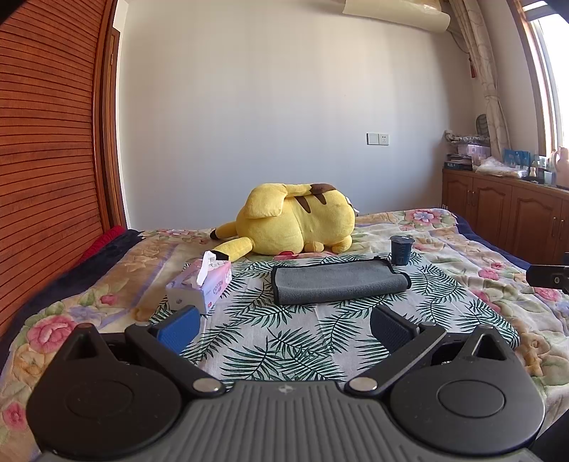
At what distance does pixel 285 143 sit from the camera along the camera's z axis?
165.3 centimetres

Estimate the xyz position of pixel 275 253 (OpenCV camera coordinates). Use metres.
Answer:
(-0.036, 0.022, 0.778)

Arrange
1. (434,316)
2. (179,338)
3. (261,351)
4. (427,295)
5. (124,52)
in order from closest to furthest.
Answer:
1. (179,338)
2. (261,351)
3. (434,316)
4. (427,295)
5. (124,52)

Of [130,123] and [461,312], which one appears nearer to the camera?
[461,312]

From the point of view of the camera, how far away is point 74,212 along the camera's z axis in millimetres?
615

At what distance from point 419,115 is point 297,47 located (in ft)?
3.277

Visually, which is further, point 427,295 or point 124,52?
point 124,52

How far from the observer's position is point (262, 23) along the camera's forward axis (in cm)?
135.1

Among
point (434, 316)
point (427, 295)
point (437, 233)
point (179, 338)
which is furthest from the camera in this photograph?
point (437, 233)

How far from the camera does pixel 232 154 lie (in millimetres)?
1654

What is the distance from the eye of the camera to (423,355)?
71mm

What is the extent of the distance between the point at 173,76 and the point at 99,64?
3.227 ft

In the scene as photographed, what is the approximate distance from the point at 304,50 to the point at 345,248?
147.4 centimetres

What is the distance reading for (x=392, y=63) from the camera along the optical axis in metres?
1.477

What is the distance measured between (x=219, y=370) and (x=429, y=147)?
2003mm

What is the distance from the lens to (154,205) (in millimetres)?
1724

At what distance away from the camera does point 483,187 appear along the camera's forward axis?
129.4 centimetres

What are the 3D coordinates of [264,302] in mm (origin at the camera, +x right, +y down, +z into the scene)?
(-46, 109, 504)

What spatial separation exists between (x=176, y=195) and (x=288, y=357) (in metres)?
1.651

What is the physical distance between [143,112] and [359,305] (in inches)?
73.50

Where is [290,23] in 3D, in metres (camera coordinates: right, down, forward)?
(0.016, -1.556, 1.362)

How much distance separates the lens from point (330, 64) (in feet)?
4.868
